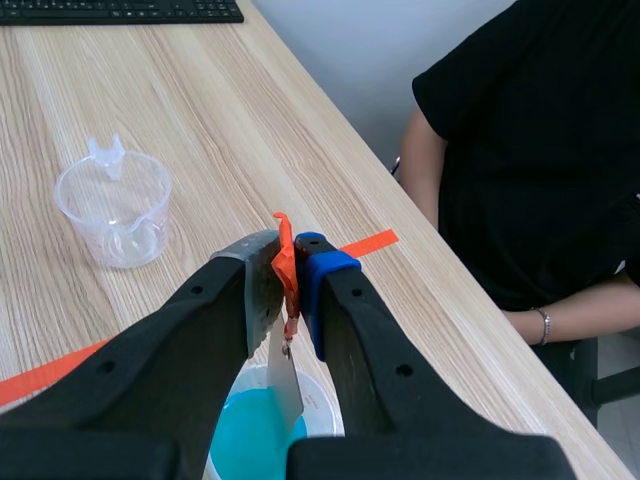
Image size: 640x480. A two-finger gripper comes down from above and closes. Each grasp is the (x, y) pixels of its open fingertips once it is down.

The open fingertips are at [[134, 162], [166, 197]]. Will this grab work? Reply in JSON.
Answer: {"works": false, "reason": "too_narrow"}

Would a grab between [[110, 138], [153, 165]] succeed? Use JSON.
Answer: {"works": false, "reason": "slips"}

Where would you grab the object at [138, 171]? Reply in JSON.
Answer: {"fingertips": [[139, 211], [183, 236]]}

